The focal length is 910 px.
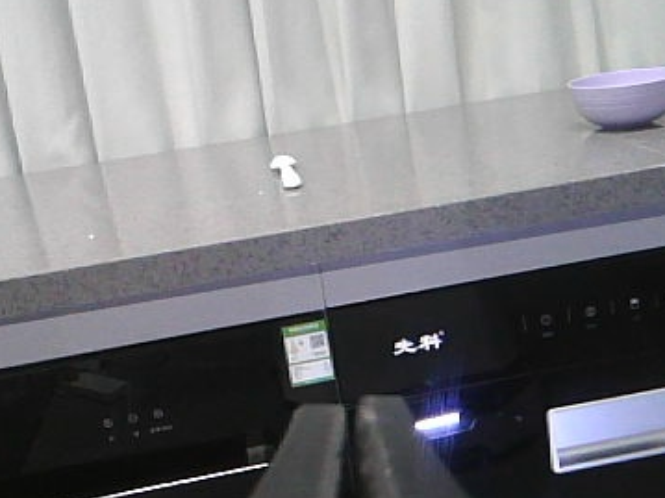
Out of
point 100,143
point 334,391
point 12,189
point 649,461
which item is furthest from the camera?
point 100,143

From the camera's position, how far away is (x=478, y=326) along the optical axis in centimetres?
92.5

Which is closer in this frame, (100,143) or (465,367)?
(465,367)

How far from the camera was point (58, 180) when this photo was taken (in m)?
1.34

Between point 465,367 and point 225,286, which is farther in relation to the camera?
point 465,367

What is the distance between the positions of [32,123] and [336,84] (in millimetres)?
480

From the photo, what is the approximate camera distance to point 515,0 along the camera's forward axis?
4.817 feet

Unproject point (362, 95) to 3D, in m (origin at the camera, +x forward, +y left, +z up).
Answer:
(1.470, -0.048, 0.248)

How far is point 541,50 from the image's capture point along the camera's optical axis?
4.870 ft

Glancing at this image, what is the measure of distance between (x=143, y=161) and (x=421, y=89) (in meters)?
0.46

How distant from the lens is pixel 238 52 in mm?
1444

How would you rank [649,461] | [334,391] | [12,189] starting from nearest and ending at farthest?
[334,391], [649,461], [12,189]

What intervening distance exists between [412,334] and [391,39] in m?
0.69

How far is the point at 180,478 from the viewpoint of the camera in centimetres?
91.1

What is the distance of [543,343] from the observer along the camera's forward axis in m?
0.94

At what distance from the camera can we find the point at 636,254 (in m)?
0.92

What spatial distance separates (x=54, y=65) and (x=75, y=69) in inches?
1.27

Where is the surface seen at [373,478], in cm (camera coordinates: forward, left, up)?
(10.0, -0.4, -2.5)

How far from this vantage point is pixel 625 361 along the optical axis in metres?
0.95

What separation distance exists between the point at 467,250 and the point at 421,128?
45.1 centimetres

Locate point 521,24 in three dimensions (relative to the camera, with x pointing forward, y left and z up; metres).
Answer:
(1.477, -0.306, 0.363)

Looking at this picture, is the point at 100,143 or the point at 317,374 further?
the point at 100,143

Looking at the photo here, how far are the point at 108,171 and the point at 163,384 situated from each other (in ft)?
1.76
